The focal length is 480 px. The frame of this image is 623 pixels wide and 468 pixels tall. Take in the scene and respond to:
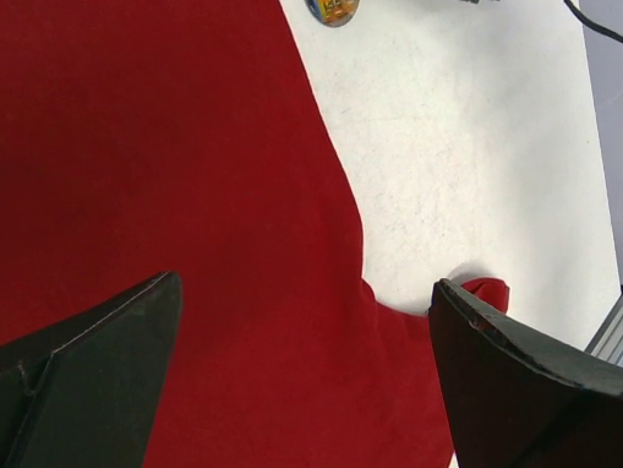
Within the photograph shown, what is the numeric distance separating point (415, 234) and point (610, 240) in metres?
0.384

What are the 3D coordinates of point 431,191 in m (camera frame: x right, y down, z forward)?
(0.092, -0.032, 0.369)

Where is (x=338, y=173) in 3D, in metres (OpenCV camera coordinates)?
(0.017, -0.038, 0.303)

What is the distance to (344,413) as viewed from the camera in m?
0.327

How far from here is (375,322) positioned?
32.7 cm

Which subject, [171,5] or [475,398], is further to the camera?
[171,5]

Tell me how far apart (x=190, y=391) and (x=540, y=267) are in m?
0.382

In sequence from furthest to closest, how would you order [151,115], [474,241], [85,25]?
1. [474,241]
2. [151,115]
3. [85,25]

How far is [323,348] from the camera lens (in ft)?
1.016

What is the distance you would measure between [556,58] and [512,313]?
0.256m

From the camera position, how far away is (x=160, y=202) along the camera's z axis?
23.8 cm

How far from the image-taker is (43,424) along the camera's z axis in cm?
7.8

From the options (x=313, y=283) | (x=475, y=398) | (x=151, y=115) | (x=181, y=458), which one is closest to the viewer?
(x=475, y=398)

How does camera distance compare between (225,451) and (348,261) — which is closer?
(225,451)

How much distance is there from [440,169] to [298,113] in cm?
14.3

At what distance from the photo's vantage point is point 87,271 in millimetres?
220

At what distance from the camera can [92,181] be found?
0.714ft

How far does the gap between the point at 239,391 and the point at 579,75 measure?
1.567ft

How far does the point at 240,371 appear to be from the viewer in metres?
0.275

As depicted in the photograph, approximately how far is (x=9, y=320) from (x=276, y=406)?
0.508 ft

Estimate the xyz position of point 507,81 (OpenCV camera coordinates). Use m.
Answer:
(0.173, -0.135, 0.420)

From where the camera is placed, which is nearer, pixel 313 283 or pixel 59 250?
pixel 59 250

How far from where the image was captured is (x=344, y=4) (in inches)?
11.68
